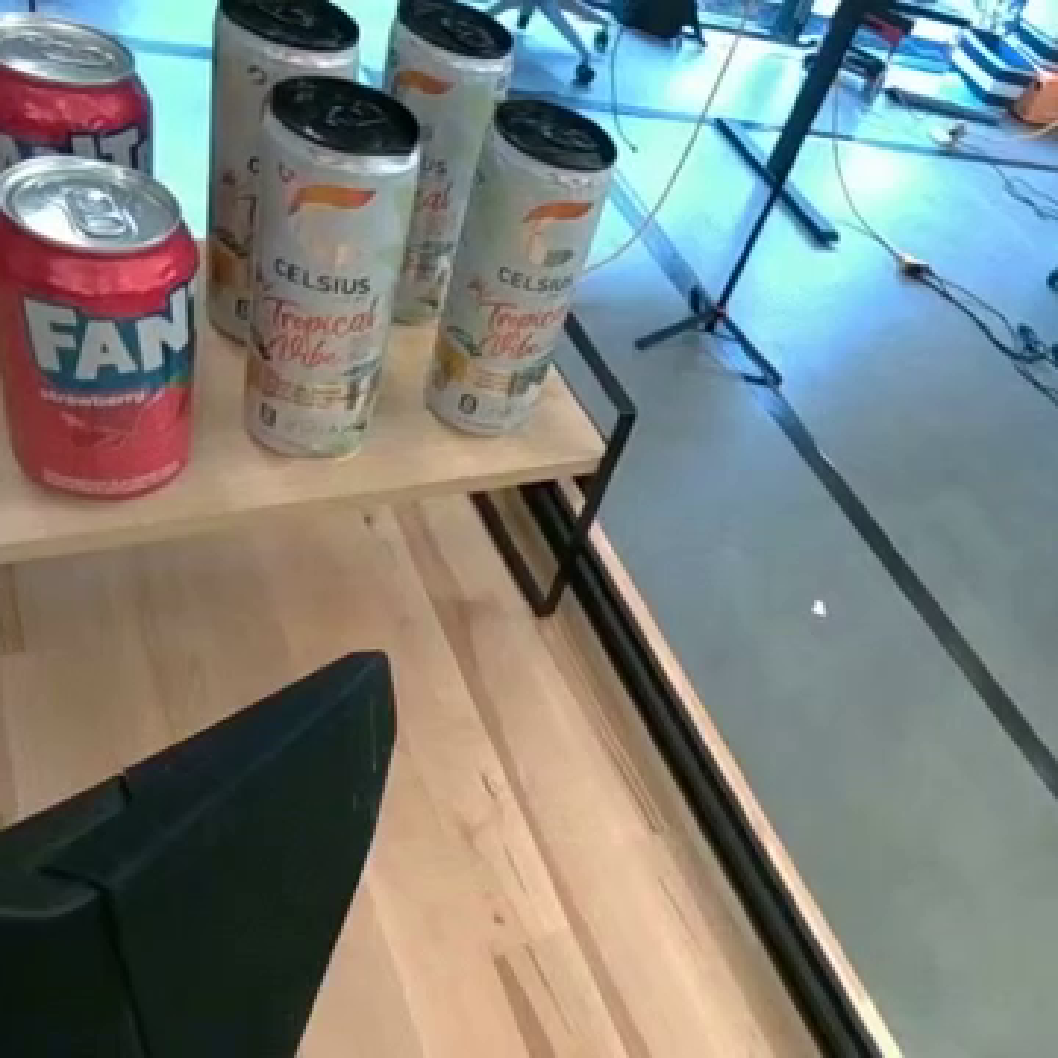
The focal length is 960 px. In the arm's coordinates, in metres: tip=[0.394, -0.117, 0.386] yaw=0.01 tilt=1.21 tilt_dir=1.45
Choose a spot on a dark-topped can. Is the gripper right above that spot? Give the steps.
Dark-topped can: pixel (545, 174)
Spot straight below the gripper: below the image
Offset right in the image ≈ -0.039 m
Offset up in the image ≈ 0.315 m
Image right, in the arm's axes = (cos(yaw), sin(yaw)) = (cos(0.01), sin(0.01)) = (1.000, 0.010)
Image up, in the arm's axes = (-sin(yaw), cos(yaw)) = (-0.010, 1.000)
Move = offset right × image right + offset up × image up = -0.039 × (1.000, 0.010) + 0.315 × (-0.010, 1.000) = (-0.042, 0.315) m
New position = tip + move = (0.394, -0.117) + (-0.042, 0.315) = (0.352, 0.198) m
Distance to move = √((-0.042)² + 0.315²) = 0.318 m
Lined up (within 0.02 m)? 0.318 ≥ 0.02, so no
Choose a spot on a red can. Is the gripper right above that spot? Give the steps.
Red can: pixel (54, 98)
Spot straight below the gripper: below the image
Offset right in the image ≈ -0.223 m
Offset up in the image ≈ 0.306 m
Image right, in the arm's axes = (cos(yaw), sin(yaw)) = (cos(0.01), sin(0.01)) = (1.000, 0.010)
Image up, in the arm's axes = (-sin(yaw), cos(yaw)) = (-0.010, 1.000)
Move = offset right × image right + offset up × image up = -0.223 × (1.000, 0.010) + 0.306 × (-0.010, 1.000) = (-0.226, 0.304) m
New position = tip + move = (0.394, -0.117) + (-0.226, 0.304) = (0.168, 0.187) m
Distance to move = √((-0.226)² + 0.304²) = 0.379 m
Lined up (within 0.02 m)? 0.379 ≥ 0.02, so no
